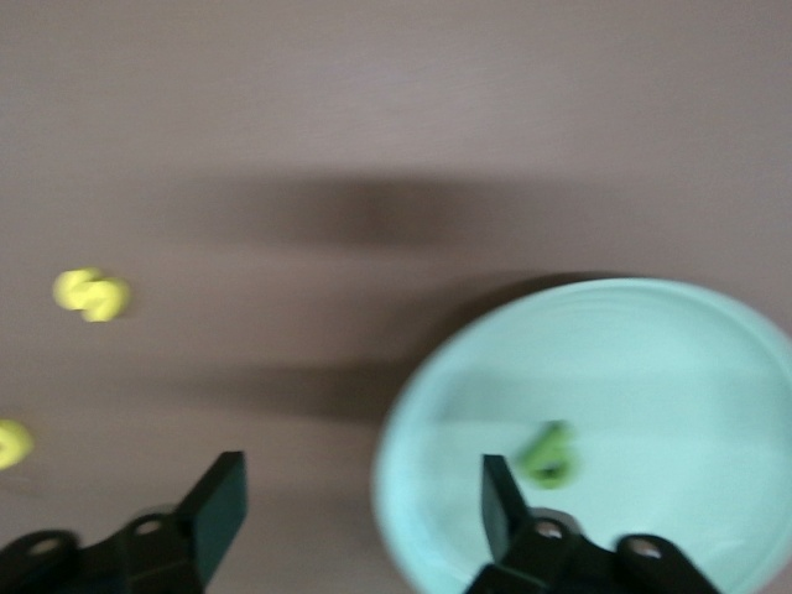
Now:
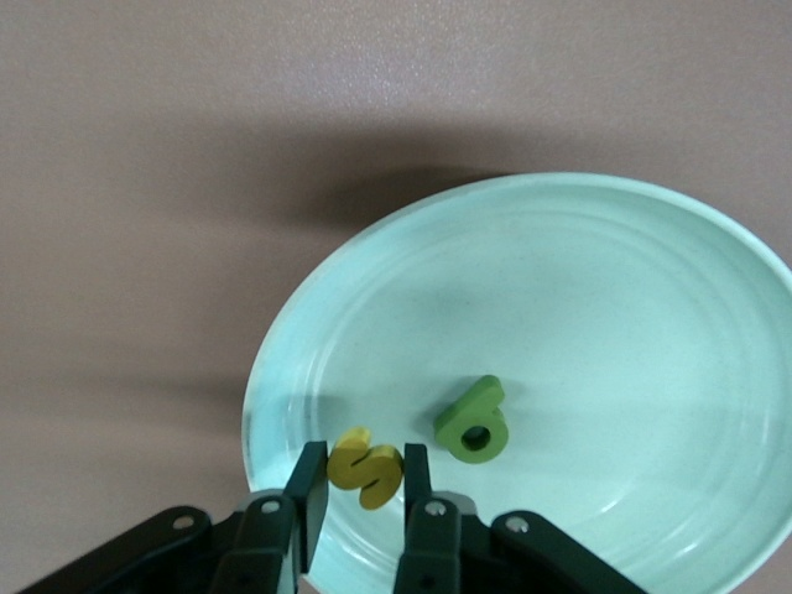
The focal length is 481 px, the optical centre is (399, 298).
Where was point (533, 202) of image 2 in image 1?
[583, 300]
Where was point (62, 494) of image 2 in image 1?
hidden
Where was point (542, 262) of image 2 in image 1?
[589, 341]
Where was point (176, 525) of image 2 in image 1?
on the gripper
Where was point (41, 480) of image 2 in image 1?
hidden
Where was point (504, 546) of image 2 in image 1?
on the gripper
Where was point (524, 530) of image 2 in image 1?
on the gripper
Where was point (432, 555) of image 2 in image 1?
on the gripper
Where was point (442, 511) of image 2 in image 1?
on the gripper
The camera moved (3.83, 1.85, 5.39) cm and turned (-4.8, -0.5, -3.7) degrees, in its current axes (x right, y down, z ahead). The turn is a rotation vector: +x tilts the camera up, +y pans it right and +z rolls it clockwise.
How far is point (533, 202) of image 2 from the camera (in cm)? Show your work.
Same point in image 1: (583, 300)
Lens distortion: small
Without the rotation = (583, 300) rotated by (4.8, 0.5, 3.7) degrees = (589, 272)
Disparity in y = 272 - 202 = 70 px
Pixels from centre = 272 - 298 = -26 px
Depth = (focal length × move down - pixels from centre × move ahead) / disparity = (481 × 1.85 - (-26) × 5.39) / 70 = (889.85 - (-140.14)) / 70 = 1029.99 / 70 = 14.7 cm
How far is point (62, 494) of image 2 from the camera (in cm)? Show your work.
Same point in image 1: hidden, so can't triangulate
Estimated depth ≈ 21.3 cm
